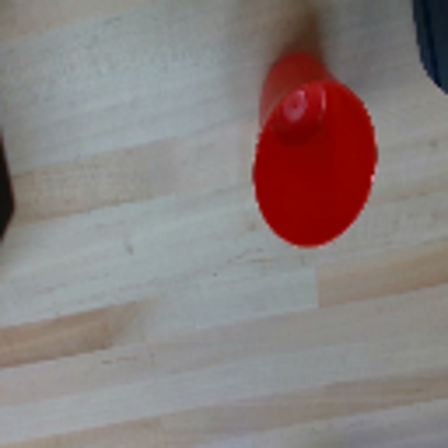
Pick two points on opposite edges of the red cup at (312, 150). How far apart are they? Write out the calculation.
Physical size ≈ 8.5 cm
Opposite edges: (257, 150), (376, 150)
Size in pixels = 376 − 257 = 119 px
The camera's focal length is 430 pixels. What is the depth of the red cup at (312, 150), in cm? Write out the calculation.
Depth = focal length × physical size / size in pixels = 430 × 8.5 / 119 = 30.7 cm
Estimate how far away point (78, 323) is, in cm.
40.2
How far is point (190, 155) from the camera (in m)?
0.351
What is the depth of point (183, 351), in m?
0.414
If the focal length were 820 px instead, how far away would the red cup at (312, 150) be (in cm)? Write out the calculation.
Depth = focal length × physical size / size in pixels = 820 × 8.5 / 119 = 58.6 cm
